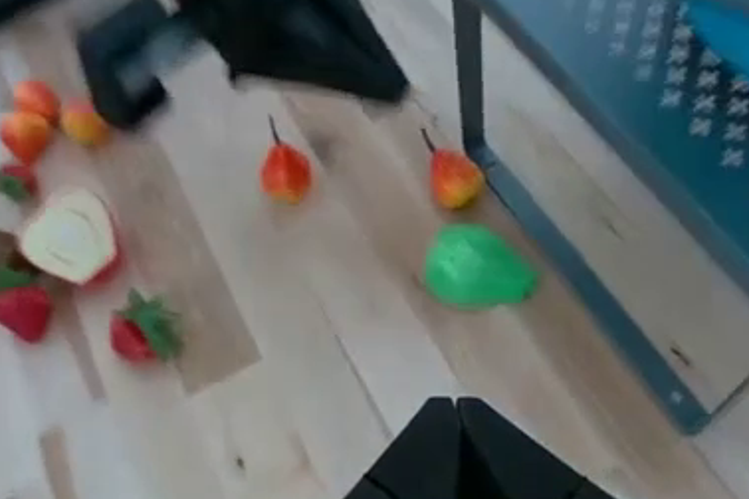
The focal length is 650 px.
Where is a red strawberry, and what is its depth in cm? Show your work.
Pixel: (141, 329)
Opposite edges: (144, 299), (144, 361)
Span in the image = 361 − 299 = 62 px
Physical span ≈ 3.4 cm
Distance = focal length × physical span ÷ span in the image = 650 × 3.4 ÷ 62 = 35.6 cm
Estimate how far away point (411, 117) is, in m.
0.423
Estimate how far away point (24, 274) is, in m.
0.389
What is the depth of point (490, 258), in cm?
34.8
